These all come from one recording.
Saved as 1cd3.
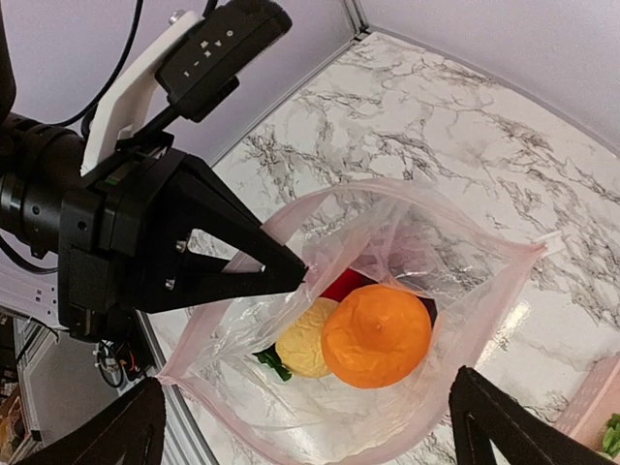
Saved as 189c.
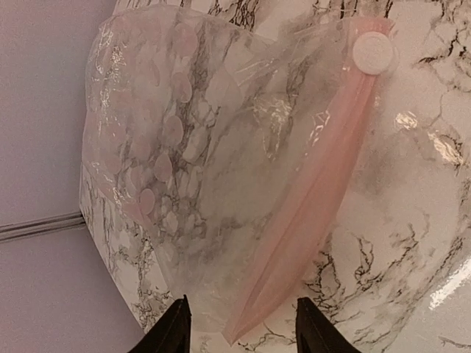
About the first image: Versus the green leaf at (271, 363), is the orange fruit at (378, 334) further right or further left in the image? right
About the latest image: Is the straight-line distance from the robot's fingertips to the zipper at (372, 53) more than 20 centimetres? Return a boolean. false
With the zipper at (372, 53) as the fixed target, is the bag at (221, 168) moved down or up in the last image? up
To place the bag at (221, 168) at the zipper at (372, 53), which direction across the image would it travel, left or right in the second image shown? right
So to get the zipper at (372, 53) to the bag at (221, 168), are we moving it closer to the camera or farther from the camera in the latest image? farther
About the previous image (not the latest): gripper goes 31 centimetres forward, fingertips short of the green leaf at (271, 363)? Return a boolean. false
